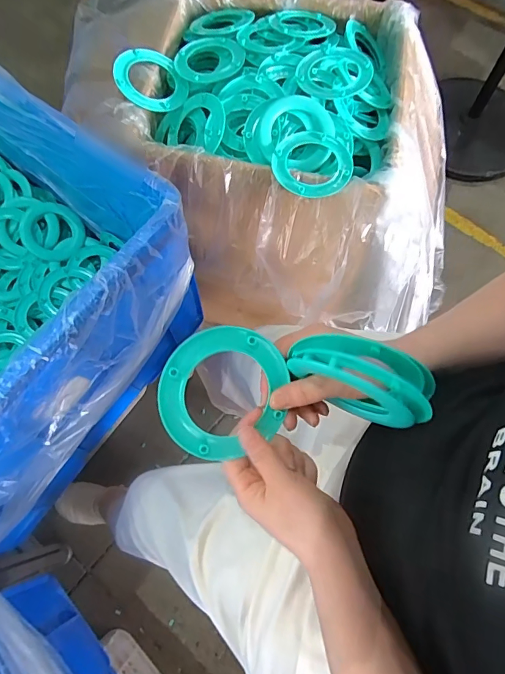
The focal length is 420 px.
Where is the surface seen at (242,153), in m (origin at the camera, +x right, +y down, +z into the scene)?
(-0.014, -0.261, 0.598)

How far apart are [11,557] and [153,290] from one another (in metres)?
0.62

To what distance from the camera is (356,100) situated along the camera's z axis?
62.4 centimetres

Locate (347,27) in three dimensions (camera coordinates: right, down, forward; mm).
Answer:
(153, -497, 676)

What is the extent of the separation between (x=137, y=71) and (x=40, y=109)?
169 millimetres

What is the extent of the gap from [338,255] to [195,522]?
372 mm

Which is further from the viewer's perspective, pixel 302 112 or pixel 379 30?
pixel 379 30

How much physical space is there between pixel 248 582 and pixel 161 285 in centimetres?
36.8

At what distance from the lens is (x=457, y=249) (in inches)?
48.33

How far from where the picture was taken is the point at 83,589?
0.95 meters

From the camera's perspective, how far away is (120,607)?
3.130 ft

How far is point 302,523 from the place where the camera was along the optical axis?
0.31 meters

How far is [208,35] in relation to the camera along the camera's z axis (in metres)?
0.67

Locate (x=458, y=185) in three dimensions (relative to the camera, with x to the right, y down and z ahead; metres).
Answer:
(0.642, -0.472, 1.314)

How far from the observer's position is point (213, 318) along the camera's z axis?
1118 mm

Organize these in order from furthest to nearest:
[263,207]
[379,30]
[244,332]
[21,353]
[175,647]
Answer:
[175,647] > [379,30] > [263,207] > [21,353] > [244,332]

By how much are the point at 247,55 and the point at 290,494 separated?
63.0 centimetres

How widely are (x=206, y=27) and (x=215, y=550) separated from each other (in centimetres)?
77.6

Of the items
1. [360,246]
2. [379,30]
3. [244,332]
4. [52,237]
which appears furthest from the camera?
[52,237]

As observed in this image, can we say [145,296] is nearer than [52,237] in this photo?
Yes

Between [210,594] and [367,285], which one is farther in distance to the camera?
[367,285]

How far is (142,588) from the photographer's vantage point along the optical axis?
3.091 ft

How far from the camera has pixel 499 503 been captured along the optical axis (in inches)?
8.41
